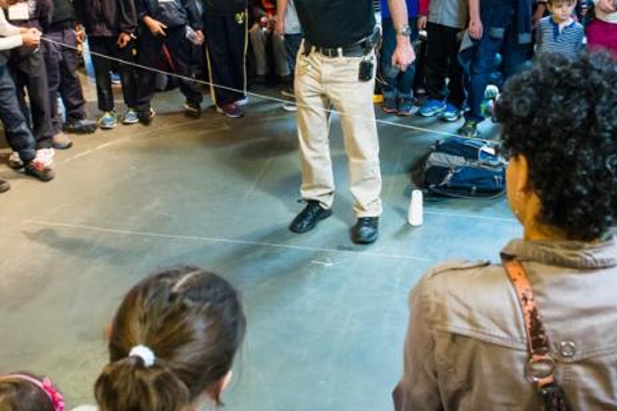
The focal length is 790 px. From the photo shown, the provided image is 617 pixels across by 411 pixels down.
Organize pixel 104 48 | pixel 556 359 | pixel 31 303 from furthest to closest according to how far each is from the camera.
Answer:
pixel 104 48, pixel 31 303, pixel 556 359

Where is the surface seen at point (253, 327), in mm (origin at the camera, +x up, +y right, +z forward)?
(-519, -232, 3386)

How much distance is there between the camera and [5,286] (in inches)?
148

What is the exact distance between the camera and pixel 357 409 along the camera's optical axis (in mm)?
2916

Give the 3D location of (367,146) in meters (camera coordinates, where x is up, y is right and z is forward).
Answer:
(0.30, 0.30, 3.99)

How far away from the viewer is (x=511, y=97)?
134 centimetres

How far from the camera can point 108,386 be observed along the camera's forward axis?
4.03 ft

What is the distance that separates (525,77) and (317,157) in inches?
110

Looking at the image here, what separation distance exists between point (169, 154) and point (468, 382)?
13.3ft

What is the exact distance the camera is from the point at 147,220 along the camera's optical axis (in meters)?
4.31

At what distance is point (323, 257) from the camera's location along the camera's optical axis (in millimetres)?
3912

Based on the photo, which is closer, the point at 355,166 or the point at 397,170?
the point at 355,166

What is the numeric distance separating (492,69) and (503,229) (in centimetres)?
157

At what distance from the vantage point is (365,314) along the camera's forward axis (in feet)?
11.3

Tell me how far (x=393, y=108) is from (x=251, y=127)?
1.05m

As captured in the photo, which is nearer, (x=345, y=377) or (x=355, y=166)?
(x=345, y=377)

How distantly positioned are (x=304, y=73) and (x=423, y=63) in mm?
2154

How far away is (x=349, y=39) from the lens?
3.82 meters

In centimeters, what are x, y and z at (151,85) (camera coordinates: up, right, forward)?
(87, -114, 567)

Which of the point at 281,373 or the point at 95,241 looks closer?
the point at 281,373

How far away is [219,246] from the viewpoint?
4.02 m

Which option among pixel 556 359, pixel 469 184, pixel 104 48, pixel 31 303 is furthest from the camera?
pixel 104 48

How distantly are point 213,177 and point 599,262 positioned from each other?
3.68 meters
